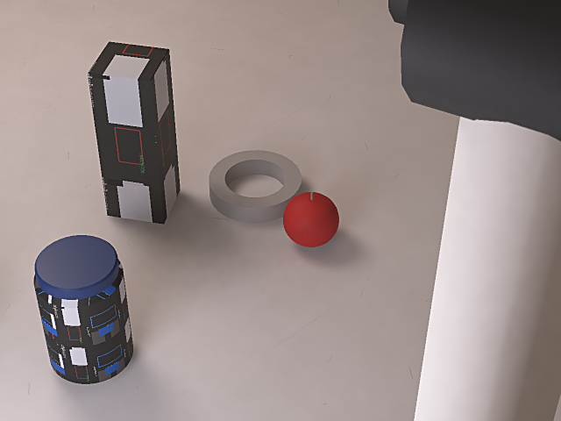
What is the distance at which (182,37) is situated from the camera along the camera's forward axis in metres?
1.586

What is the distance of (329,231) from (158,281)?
20.4cm

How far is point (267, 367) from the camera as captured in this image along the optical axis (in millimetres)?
1078

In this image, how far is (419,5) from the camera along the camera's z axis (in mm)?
386

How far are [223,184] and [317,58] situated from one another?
35.5 cm

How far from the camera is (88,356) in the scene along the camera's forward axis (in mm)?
1026

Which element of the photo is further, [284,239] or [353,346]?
[284,239]

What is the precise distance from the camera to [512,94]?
38.7cm

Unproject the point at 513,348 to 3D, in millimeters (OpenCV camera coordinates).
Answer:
(107, 63, 473)

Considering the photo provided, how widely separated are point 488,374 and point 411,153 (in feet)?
2.920

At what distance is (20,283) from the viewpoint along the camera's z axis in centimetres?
117.2

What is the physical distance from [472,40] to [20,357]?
81.5 cm

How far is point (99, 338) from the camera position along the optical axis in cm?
101.6

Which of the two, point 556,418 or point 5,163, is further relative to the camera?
point 5,163

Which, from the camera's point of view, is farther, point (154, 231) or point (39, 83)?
point (39, 83)

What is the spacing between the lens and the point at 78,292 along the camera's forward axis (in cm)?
97.4

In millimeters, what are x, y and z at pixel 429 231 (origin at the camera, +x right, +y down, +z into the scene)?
(180, 26, 1241)
